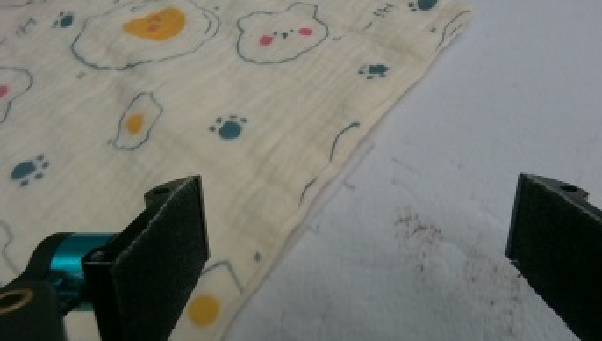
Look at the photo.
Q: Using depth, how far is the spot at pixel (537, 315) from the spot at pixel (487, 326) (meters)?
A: 0.017
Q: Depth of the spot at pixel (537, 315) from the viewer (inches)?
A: 4.5
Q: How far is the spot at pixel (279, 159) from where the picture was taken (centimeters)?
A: 16.4
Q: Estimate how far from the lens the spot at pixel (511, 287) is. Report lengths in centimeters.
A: 12.1
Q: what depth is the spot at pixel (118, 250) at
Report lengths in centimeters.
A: 6.8
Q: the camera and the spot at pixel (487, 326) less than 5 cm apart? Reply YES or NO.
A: NO
